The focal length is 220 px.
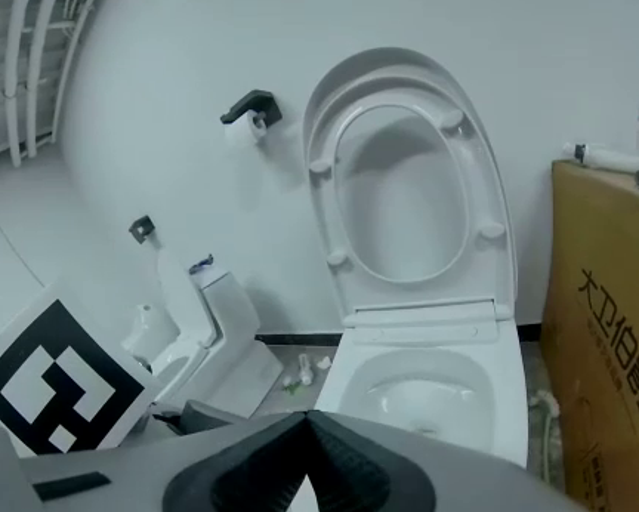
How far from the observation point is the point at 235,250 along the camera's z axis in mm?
1092

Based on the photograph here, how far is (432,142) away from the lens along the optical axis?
404 millimetres

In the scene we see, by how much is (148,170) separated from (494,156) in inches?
58.99

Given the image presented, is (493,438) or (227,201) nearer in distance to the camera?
(493,438)

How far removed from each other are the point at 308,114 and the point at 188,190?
84.5 cm

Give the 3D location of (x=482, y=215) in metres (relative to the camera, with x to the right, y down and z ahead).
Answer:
(0.281, -0.080, 0.347)

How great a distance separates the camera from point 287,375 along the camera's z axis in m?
1.046

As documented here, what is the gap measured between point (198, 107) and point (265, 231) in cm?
60.7

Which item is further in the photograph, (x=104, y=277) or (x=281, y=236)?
(x=104, y=277)

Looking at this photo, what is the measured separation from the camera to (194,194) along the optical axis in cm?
102.8

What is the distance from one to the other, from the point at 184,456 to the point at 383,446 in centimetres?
7.1

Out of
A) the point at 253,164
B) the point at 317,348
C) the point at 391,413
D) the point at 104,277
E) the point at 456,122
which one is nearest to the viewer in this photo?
the point at 456,122

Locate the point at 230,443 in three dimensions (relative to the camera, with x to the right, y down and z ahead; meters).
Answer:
(-0.033, 0.068, 0.060)

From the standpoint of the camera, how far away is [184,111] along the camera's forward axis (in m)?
0.837

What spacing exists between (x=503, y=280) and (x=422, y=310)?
0.174 m

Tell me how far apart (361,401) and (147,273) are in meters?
2.004

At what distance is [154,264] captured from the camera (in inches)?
59.17

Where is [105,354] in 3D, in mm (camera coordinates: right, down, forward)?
(-82, 33, 59)

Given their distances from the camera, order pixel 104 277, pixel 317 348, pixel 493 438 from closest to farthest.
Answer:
pixel 493 438
pixel 317 348
pixel 104 277

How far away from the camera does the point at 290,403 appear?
862 millimetres

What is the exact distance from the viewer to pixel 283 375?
3.453 ft

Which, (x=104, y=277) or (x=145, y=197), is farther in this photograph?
(x=104, y=277)

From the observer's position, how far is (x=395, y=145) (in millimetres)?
439
